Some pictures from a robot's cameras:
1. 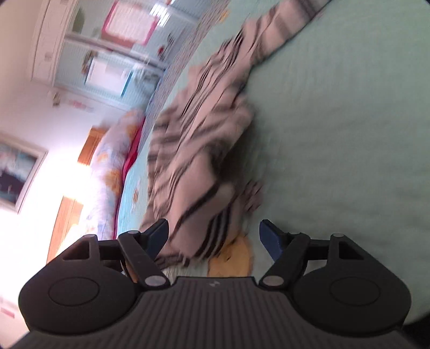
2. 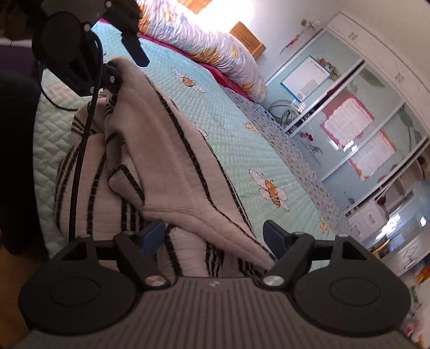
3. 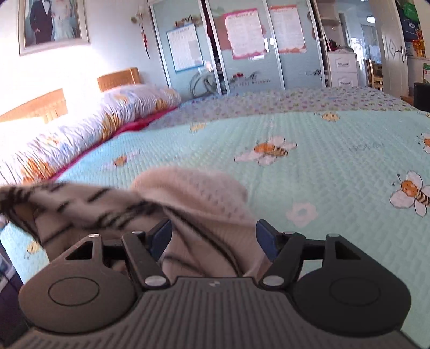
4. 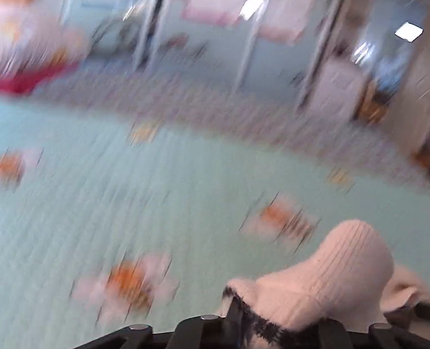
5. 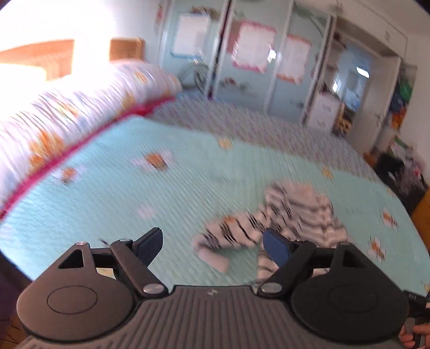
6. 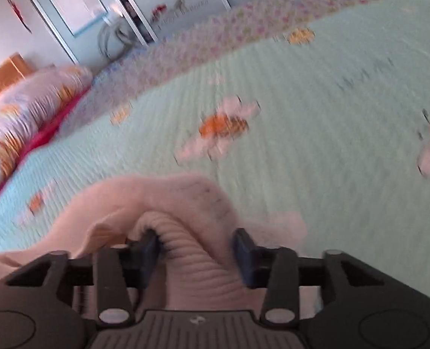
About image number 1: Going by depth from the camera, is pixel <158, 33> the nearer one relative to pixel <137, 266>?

no

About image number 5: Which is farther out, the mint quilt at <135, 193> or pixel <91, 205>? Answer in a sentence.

Comparing pixel <91, 205> and the mint quilt at <135, 193>, the more distant object is the mint quilt at <135, 193>.

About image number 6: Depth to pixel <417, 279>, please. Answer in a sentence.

Measured from the camera, pixel <417, 279> is 180 millimeters away.

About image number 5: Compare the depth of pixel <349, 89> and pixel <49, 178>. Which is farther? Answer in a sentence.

Comparing how far pixel <349, 89> and pixel <49, 178> are from the camera, the farther is pixel <349, 89>.

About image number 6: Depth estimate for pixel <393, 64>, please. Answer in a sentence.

The estimated depth of pixel <393, 64> from the camera is 383 millimeters.

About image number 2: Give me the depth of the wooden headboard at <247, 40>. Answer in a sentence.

Looking through the camera, the wooden headboard at <247, 40> is about 1528 millimeters away.

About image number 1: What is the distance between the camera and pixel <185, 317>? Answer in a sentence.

The camera is separated from pixel <185, 317> by 43 millimeters.

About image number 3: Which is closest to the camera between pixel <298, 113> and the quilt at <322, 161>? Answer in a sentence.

From the camera's viewpoint, the closer of pixel <298, 113> and the quilt at <322, 161> is the quilt at <322, 161>.

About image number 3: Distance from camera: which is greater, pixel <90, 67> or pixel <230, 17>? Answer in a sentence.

Of pixel <90, 67> and pixel <230, 17>, the one with the larger depth is pixel <230, 17>.

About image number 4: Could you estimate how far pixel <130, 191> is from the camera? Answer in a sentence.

Pixel <130, 191> appears at a camera distance of 574 millimeters.

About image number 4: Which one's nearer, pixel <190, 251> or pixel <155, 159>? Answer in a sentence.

Of pixel <155, 159> and pixel <190, 251>, the one nearer the lens is pixel <190, 251>.

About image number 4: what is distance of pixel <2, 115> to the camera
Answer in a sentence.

The range from the camera to pixel <2, 115> is 738 millimeters.

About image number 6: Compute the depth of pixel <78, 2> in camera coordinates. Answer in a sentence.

The depth of pixel <78, 2> is 1856 millimeters.

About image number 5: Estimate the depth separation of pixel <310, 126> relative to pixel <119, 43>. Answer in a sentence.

Subtracting the depth of pixel <119, 43> from that of pixel <310, 126> gives 1192 millimeters.

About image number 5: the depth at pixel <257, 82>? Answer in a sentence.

Measured from the camera, pixel <257, 82> is 2175 millimeters away.

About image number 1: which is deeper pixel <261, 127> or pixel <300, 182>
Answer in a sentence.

As for pixel <261, 127> and pixel <300, 182>, the farther away is pixel <261, 127>.

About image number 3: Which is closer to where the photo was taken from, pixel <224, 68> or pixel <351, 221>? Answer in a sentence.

Of pixel <224, 68> and pixel <351, 221>, the lower depth value goes to pixel <351, 221>.

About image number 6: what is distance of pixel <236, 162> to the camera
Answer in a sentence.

Relative to the camera, pixel <236, 162> sits at a depth of 404 millimeters.

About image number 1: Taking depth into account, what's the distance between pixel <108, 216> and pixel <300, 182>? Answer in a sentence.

The vector from pixel <108, 216> to pixel <300, 182> has a length of 1123 millimeters.

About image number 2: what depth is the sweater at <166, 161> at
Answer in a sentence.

By my estimate, the sweater at <166, 161> is 177 millimeters from the camera.

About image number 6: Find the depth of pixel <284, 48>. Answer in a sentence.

Pixel <284, 48> is at a depth of 626 millimeters.

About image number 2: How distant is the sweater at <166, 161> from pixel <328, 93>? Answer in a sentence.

Measured point to point, pixel <328, 93> and the sweater at <166, 161> are 2553 millimeters apart.

